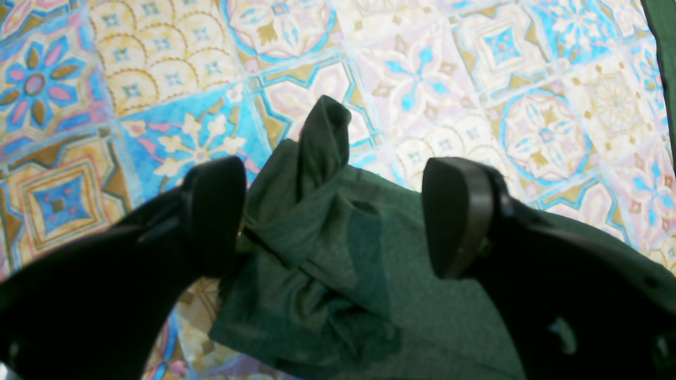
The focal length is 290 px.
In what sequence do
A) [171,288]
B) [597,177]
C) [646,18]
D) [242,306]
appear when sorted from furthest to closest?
[646,18] → [597,177] → [242,306] → [171,288]

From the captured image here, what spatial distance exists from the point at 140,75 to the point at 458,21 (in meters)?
0.261

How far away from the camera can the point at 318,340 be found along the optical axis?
182 mm

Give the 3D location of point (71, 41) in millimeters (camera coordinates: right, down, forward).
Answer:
(-195, -108, 202)

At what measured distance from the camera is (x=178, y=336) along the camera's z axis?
181 millimetres

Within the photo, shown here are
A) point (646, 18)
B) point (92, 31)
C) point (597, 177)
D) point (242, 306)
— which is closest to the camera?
point (242, 306)

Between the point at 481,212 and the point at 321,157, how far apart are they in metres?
0.136

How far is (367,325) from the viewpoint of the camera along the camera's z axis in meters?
0.189

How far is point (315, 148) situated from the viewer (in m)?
0.193

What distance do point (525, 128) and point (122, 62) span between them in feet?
1.051

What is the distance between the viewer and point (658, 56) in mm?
282

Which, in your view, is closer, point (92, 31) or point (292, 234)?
point (292, 234)

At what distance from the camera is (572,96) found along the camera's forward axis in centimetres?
25.8

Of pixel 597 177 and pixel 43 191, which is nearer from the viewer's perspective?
pixel 43 191

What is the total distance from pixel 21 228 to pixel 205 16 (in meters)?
0.191

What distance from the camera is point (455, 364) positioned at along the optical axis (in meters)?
0.199

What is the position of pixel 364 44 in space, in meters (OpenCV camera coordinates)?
(0.017, -0.121, 0.234)

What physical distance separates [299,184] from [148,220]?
0.128 metres

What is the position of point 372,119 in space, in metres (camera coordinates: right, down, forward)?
(0.023, -0.057, 0.225)

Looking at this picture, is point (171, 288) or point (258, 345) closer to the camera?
point (171, 288)

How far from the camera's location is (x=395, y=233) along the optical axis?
7.75 inches

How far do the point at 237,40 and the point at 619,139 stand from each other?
34.2 cm

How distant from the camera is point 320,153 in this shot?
193mm
